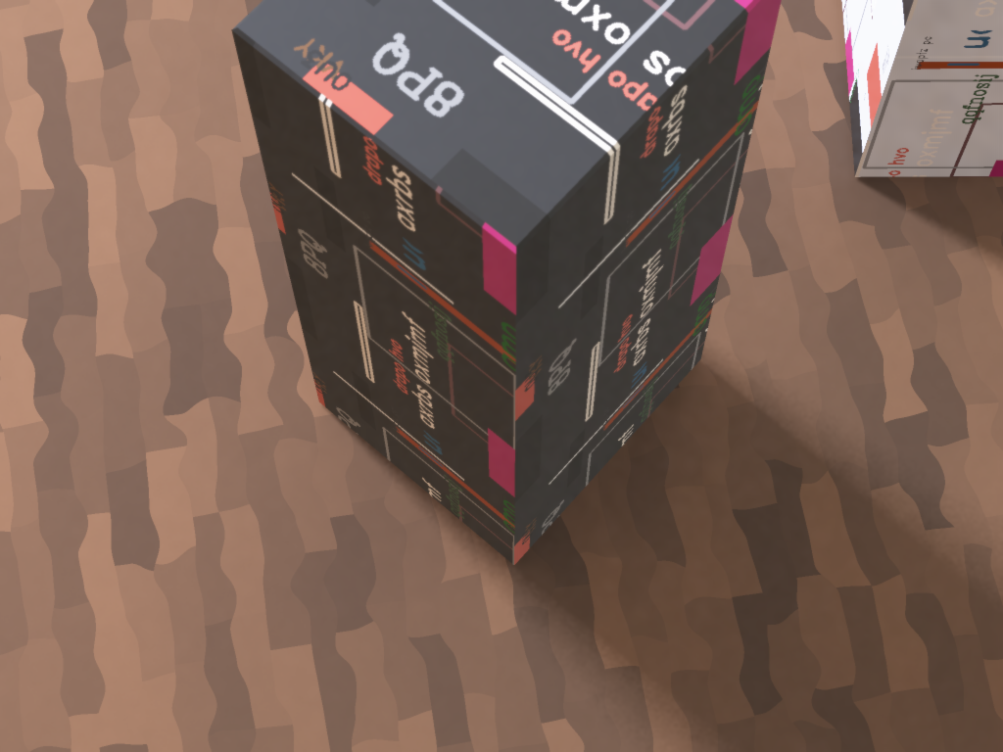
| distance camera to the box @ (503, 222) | 0.361m |
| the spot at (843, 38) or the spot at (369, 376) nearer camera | the spot at (369, 376) |
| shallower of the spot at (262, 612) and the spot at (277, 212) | the spot at (277, 212) |
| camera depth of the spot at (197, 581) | 0.532m |
